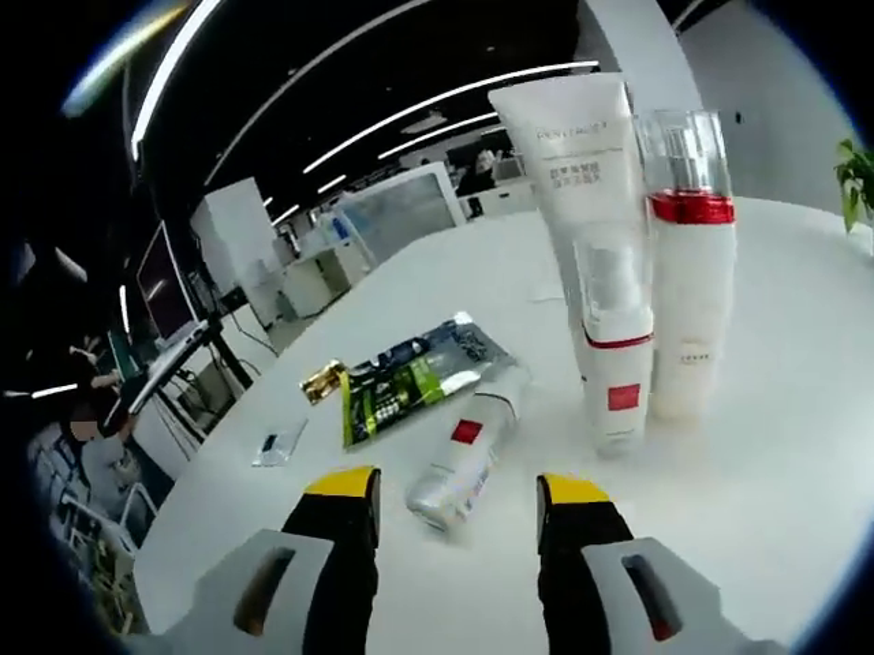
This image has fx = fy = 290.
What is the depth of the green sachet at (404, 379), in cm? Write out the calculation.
Actual span ≈ 15.9 cm
Opposite edges: (341, 410), (490, 338)
Apparent span = √((490 − 341)² + (410 − 338)²) = 165 px
Depth = focal length × actual span / apparent span = 290 × 15.9 / 165 = 27.9 cm
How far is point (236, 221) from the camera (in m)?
3.17
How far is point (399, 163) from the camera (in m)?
4.87
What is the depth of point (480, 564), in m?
0.11
